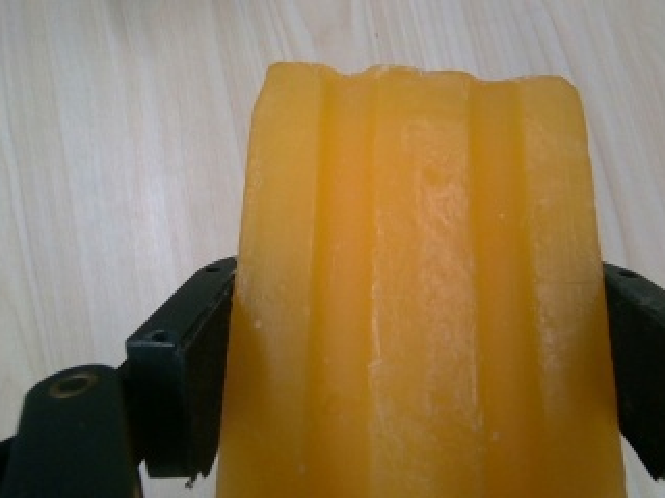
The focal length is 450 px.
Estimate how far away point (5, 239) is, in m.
0.212
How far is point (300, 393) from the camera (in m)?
0.073
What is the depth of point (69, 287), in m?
0.211
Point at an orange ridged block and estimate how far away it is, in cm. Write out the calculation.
Location: (420, 366)
Edges: (237, 281), (601, 281)
Size in pixels = 601 - 237 = 364 px
Actual size ≈ 6.4 cm
Depth = focal length · actual size / size in pixels = 450 · 6.4 / 364 = 7.9 cm
